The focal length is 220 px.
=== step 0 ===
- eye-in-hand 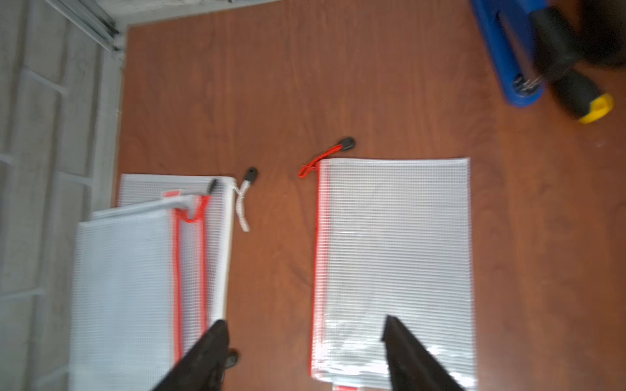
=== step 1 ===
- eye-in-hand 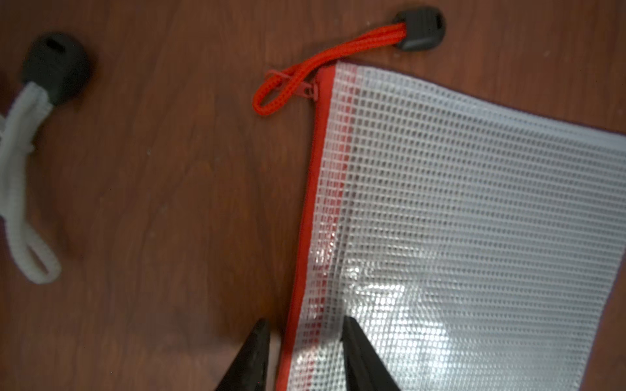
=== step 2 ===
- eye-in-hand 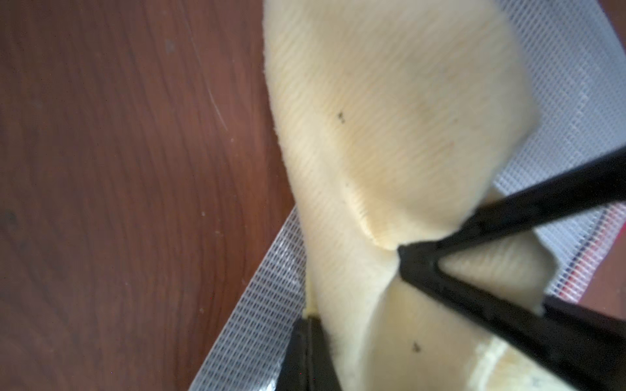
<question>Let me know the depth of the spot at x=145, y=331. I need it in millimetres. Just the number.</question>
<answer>84</answer>
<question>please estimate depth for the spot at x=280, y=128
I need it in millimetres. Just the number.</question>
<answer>79</answer>
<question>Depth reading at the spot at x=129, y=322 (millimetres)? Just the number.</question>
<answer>82</answer>
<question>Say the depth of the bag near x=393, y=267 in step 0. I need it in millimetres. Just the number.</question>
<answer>255</answer>
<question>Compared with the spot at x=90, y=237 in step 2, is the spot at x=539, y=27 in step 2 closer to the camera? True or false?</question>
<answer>False.</answer>
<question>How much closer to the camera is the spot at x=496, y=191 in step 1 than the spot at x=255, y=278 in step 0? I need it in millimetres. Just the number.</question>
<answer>175</answer>
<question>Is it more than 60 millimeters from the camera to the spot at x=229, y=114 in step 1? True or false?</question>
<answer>True.</answer>
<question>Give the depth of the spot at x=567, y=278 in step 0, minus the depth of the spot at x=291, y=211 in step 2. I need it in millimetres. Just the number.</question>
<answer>141</answer>
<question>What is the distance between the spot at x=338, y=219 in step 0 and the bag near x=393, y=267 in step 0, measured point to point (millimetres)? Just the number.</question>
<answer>82</answer>
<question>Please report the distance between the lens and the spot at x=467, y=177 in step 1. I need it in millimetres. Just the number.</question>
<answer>100</answer>
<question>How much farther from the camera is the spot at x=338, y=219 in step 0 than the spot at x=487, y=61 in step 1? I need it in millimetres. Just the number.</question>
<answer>176</answer>
